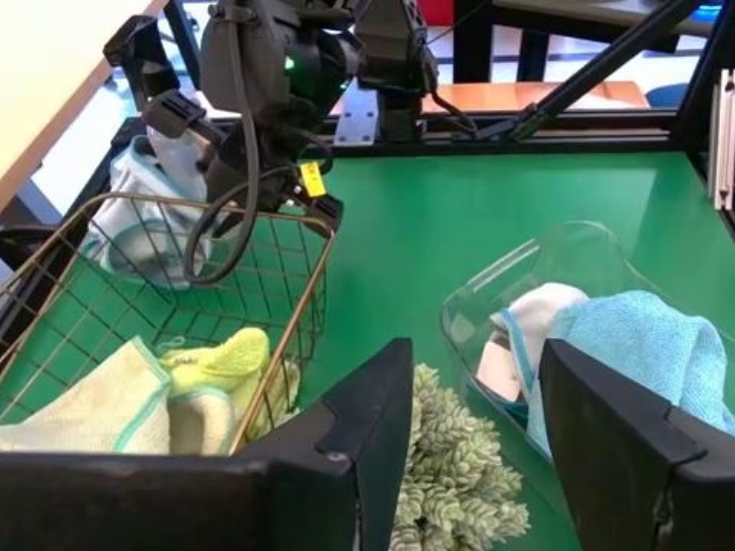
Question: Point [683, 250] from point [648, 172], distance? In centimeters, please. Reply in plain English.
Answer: The direct distance between point [683, 250] and point [648, 172] works out to 13.1 centimeters.

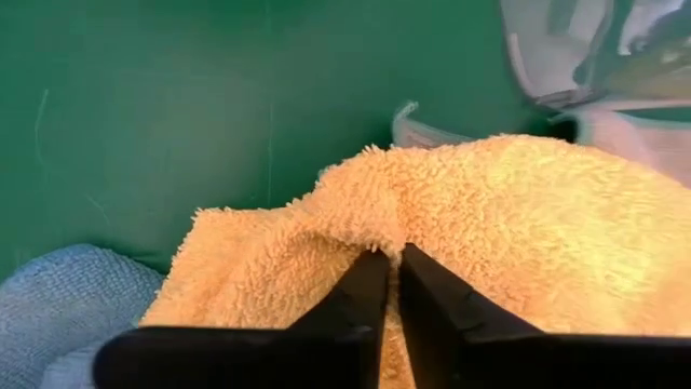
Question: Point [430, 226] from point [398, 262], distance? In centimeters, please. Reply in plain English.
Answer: The direct distance between point [430, 226] and point [398, 262] works out to 2.3 centimeters.

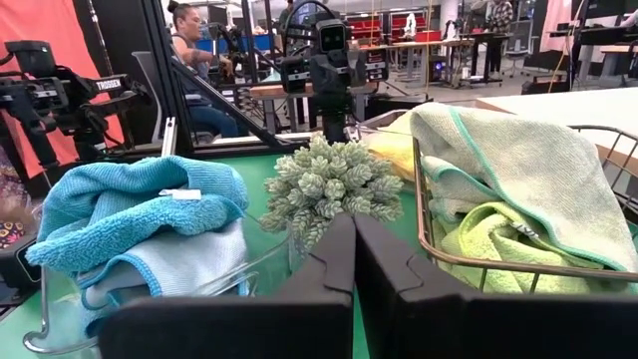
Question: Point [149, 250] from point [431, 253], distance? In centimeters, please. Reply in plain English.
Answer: The direct distance between point [149, 250] and point [431, 253] works out to 17.5 centimeters.

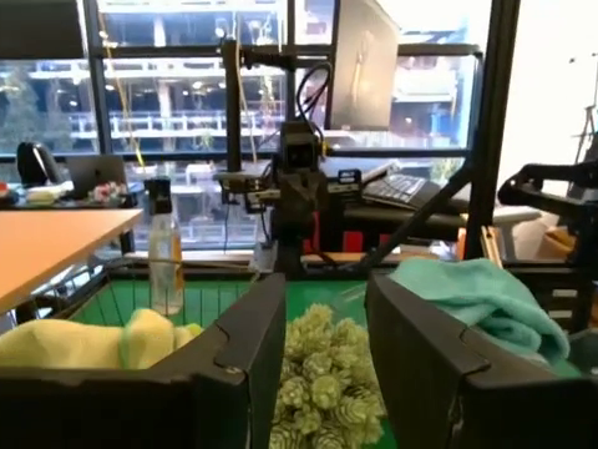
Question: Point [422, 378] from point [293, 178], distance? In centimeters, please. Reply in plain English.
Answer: The direct distance between point [422, 378] and point [293, 178] works out to 53.8 centimeters.

